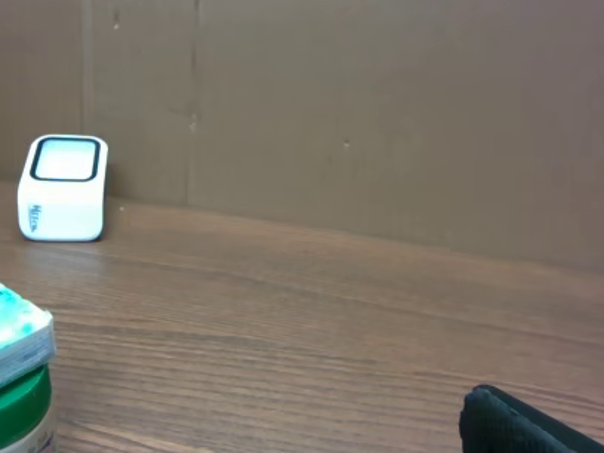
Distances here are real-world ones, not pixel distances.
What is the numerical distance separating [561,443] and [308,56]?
53.7 centimetres

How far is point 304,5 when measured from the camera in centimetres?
53.9

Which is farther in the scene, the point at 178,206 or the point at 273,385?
the point at 178,206

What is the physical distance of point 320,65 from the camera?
0.563 meters

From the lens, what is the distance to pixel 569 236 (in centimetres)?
63.0

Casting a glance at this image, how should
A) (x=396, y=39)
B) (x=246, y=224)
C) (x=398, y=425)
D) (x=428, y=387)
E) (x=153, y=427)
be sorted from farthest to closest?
1. (x=246, y=224)
2. (x=396, y=39)
3. (x=428, y=387)
4. (x=398, y=425)
5. (x=153, y=427)

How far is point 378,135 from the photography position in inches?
23.27

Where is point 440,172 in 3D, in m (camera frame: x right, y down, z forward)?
(0.163, -0.065, 0.605)

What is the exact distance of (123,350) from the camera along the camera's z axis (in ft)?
1.198

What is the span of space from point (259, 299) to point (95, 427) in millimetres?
202

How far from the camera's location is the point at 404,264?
586 mm

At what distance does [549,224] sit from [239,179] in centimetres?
38.2

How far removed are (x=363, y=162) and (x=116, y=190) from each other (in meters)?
0.331

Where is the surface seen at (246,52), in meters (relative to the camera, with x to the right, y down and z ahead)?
(-0.066, -0.204, 0.560)

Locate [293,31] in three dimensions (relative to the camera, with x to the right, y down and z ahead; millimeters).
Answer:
(-11, -221, 550)

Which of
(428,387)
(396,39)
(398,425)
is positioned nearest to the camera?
(398,425)

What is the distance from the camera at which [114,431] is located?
29.5 centimetres

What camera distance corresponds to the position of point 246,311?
44.2 centimetres

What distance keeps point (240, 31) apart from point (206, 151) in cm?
15.0

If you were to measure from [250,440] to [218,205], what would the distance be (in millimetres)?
374

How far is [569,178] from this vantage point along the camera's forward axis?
60.3 centimetres

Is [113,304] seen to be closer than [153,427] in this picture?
No
